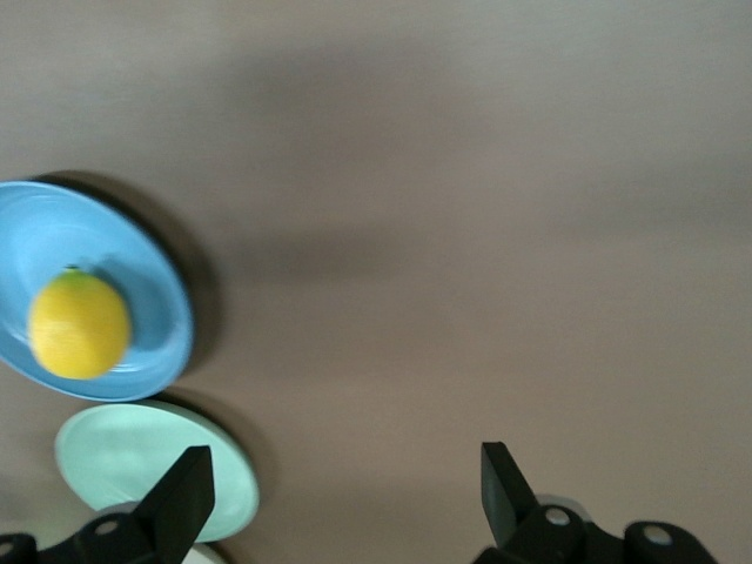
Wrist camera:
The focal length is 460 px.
Operator: Is 640 mm more than the distance from the fingertips to the blue plate at (55, 228)? Return JSON.
Robot: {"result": true}
Operator: Give the up/down error between the gripper's forward axis and the lemon, measured in the wrist camera view. (Unit: millimetres) Return JSON. Positive means down.
Robot: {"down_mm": -14}
Operator: Sideways move to line up with the lemon, please. (Unit: millimetres) Return JSON. Positive means left.
Robot: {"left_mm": 202}
Operator: Teleop check — nudging the hand 400 mm forward, would it still be short of the lemon? Return JSON.
Robot: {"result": false}
